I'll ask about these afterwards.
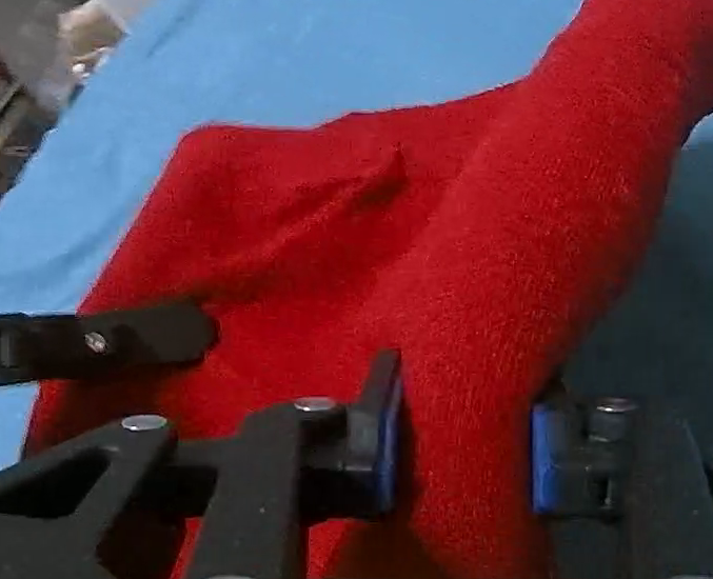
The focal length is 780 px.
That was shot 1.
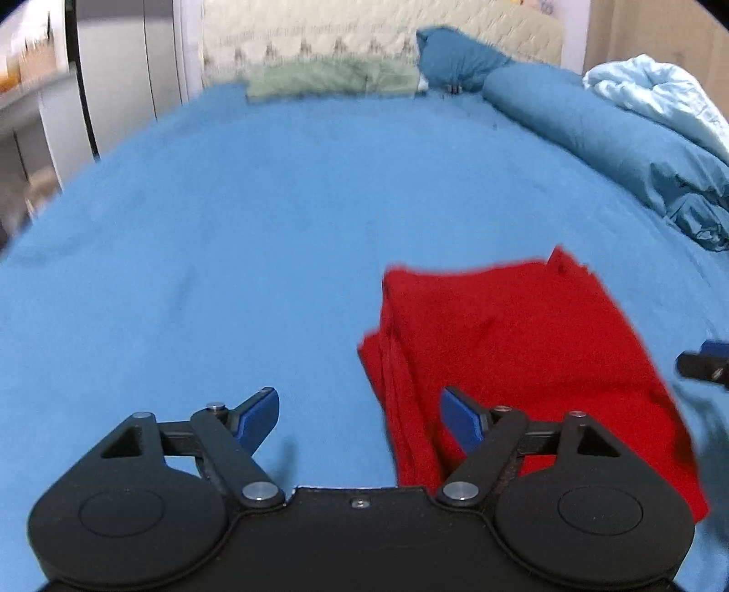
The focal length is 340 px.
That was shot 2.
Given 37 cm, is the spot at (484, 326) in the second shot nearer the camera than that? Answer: yes
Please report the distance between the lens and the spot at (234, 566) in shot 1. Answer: 7 cm
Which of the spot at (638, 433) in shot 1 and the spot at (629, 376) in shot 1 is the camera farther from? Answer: the spot at (629, 376) in shot 1
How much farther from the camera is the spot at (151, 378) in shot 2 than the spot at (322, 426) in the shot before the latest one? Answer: 11 cm
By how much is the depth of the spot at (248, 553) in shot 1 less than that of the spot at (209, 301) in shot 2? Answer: 20 cm
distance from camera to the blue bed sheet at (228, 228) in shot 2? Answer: 35 cm
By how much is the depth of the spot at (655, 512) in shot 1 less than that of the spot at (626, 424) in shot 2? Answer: 9 cm
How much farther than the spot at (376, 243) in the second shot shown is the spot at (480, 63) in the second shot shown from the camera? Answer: 74 cm
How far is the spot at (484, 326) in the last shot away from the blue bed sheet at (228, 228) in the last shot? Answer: 29 cm
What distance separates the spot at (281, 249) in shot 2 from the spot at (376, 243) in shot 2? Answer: 9 cm
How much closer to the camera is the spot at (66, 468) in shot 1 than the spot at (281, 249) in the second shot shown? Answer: 23 cm
